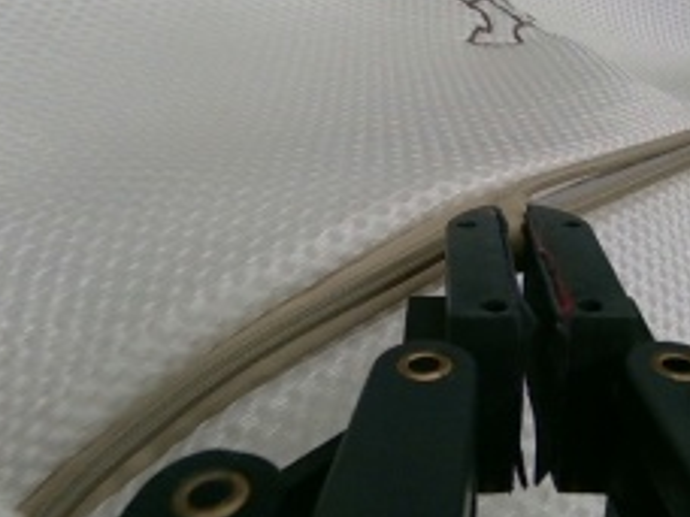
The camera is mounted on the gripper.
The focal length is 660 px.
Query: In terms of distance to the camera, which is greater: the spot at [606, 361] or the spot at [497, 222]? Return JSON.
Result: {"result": "spot at [497, 222]"}
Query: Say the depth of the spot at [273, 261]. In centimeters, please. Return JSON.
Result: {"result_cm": 14.0}
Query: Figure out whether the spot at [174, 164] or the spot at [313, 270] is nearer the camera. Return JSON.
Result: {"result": "spot at [313, 270]"}
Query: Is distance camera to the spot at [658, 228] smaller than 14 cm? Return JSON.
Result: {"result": false}
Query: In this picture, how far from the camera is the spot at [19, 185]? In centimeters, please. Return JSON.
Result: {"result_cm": 17.7}
